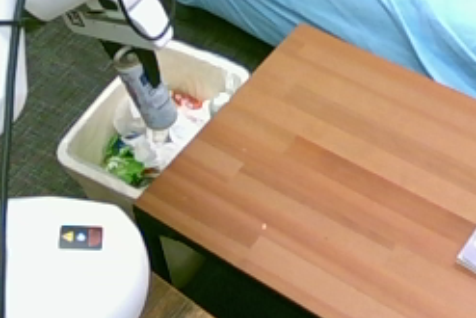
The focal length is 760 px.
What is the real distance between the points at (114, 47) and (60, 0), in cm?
24.6
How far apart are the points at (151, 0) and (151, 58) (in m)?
0.13
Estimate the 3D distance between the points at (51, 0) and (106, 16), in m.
0.18
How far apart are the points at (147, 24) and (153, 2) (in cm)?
3.1
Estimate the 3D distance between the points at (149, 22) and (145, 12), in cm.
1.5
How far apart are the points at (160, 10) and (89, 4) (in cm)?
9.7
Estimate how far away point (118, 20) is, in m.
1.09
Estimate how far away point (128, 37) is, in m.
1.10
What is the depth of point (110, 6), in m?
1.04
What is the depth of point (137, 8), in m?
1.05
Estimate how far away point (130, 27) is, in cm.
108.3
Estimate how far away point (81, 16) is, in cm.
113.6
